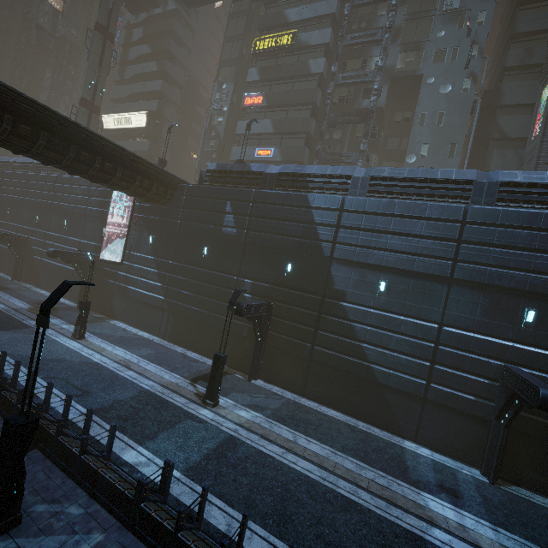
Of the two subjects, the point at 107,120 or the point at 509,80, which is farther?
the point at 107,120

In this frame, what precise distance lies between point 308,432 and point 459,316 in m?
9.02

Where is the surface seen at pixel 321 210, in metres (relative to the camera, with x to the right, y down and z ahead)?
(2.83, -3.80, 16.33)

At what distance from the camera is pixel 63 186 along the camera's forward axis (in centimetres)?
2777

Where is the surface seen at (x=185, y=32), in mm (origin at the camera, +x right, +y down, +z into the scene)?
(-13483, -36802, 41688)

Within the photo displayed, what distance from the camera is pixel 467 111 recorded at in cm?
2441

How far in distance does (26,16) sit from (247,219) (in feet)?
290

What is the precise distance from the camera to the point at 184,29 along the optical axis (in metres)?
42.0

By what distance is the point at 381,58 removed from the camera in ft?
84.5

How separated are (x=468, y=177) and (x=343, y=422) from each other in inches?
549

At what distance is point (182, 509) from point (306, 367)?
35.3 ft

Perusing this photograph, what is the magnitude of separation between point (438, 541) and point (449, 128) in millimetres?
29217

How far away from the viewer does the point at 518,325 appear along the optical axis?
1225 centimetres

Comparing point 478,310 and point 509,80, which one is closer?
point 478,310

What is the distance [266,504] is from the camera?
8.22 m

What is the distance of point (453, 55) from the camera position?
2534 centimetres

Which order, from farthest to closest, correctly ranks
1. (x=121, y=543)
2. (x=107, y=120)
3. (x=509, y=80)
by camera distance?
(x=107, y=120) → (x=509, y=80) → (x=121, y=543)

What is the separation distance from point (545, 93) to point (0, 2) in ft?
405

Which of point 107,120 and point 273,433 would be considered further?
point 107,120

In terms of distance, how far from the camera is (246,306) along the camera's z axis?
14.1 meters

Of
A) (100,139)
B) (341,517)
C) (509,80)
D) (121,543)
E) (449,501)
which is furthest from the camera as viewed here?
(509,80)

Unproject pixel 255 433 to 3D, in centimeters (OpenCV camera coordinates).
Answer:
(-78, 678, 1162)

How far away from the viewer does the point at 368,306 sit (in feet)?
49.7
